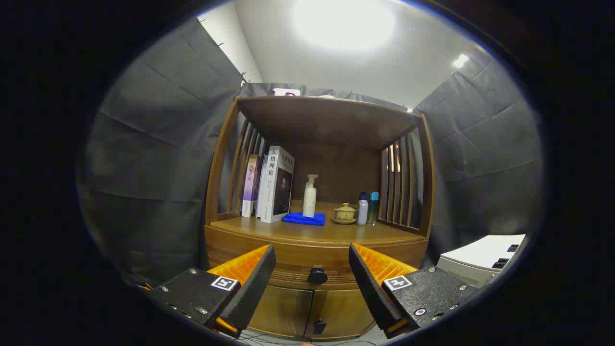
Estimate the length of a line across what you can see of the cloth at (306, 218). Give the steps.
Real span ≈ 13.4 cm
Endpoints: (283, 218), (324, 219)
Span in the image = √((324 - 283)² + (219 - 218)²) = 41 px
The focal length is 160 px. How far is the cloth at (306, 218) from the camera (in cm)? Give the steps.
Depth = focal length × real span / span in the image = 160 × 13.4 / 41 = 52.3 cm
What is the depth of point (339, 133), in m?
0.558
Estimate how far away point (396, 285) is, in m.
0.060
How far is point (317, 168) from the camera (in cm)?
68.5
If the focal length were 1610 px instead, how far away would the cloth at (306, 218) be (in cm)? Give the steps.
Depth = focal length × real span / span in the image = 1610 × 13.4 / 41 = 526.2 cm
